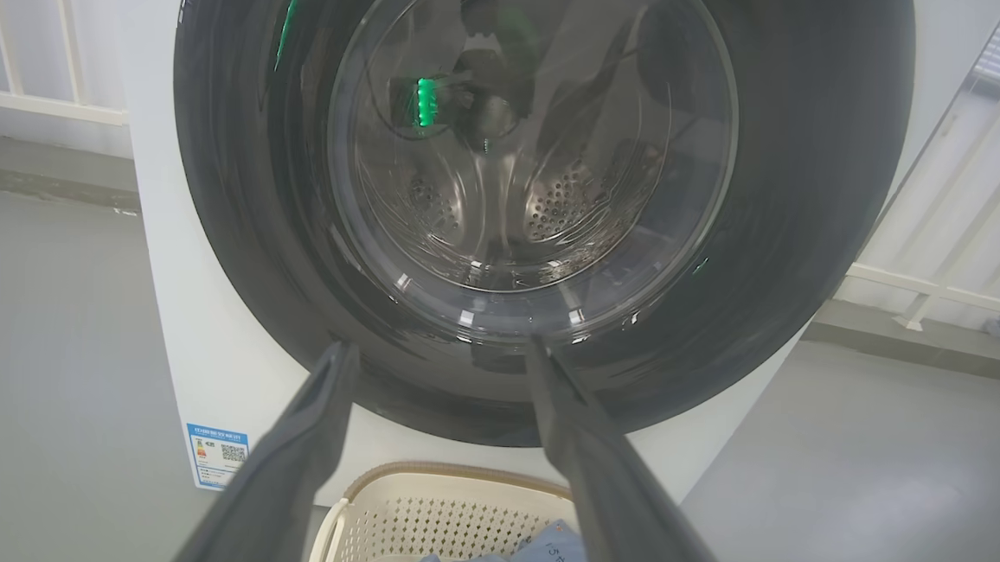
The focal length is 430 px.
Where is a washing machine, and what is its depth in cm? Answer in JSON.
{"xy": [471, 161], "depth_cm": 34.4}
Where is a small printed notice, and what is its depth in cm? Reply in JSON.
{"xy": [221, 446], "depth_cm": 45.2}
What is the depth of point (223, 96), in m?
0.27
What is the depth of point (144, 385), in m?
0.62
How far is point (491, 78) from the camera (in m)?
0.31
